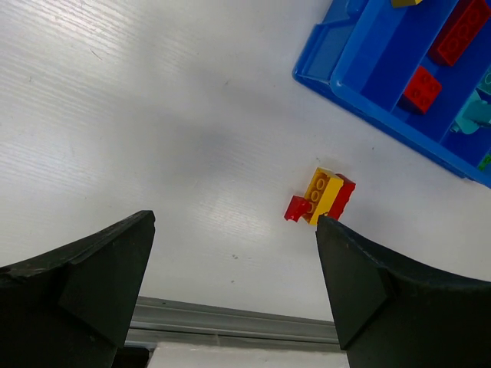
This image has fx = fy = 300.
The metal rail at <231, 322> within 30 inches of the fingers' ends? (Y/N)
Y

State whether the yellow brick at <321, 192> appears left or right of the gripper.
right

Check the distance from my fingertips to the red brick at <344, 197>. [inches] Just the number.
9.6

Distance, please: fingertips to the tray at <376, 77>. [inches] Just the number.
10.4

